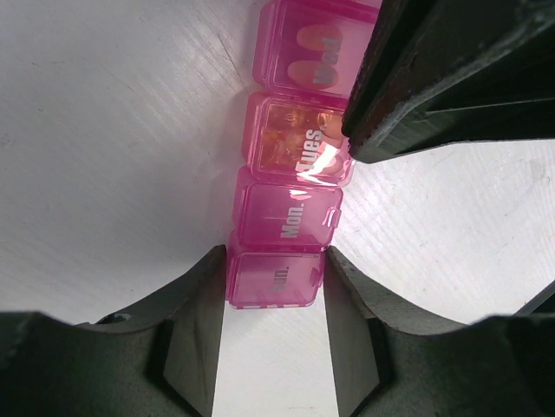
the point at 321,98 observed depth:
0.114 m
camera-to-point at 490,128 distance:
0.089 m
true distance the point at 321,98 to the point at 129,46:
0.064 m
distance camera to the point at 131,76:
0.111 m
